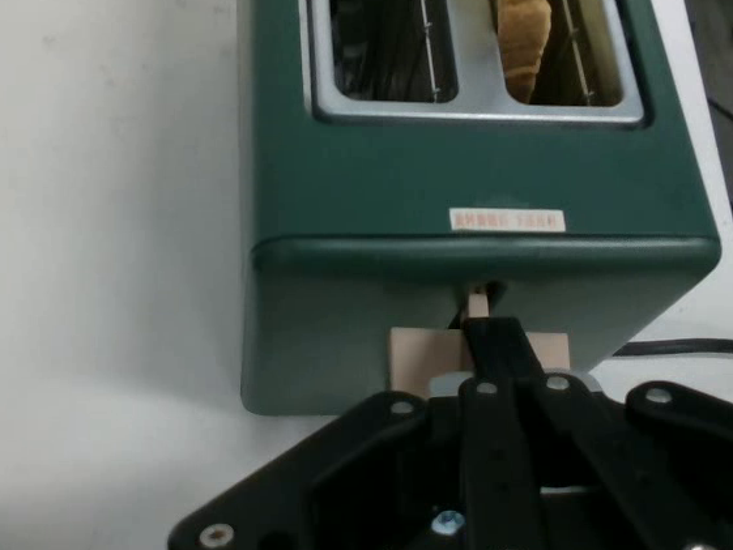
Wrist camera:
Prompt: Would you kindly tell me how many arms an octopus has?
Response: An octopus has eight arms.

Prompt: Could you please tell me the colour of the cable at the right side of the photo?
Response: Black

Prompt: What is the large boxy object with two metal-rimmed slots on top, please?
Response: A toaster

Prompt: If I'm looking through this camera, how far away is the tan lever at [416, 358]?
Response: Roughly 8.1 inches.

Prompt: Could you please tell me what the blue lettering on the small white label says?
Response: The lettering is red or orange, not blue.

